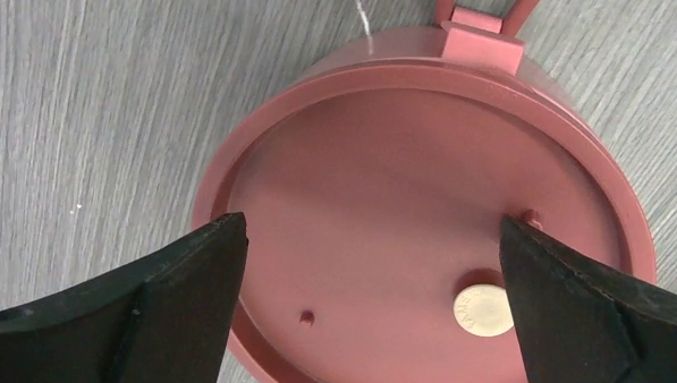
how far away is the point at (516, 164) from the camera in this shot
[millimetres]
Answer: 139
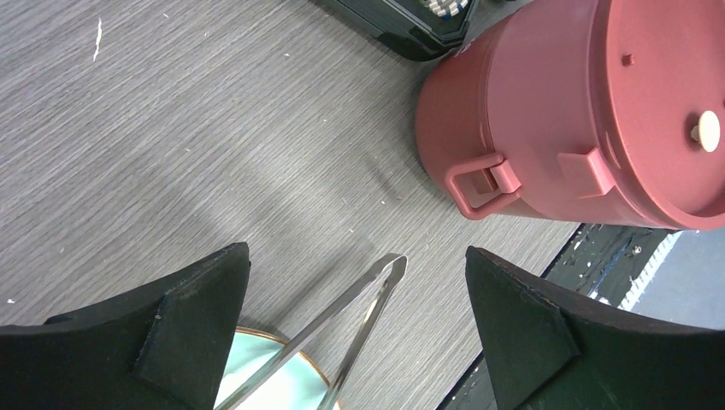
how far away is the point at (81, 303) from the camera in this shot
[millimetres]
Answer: 221
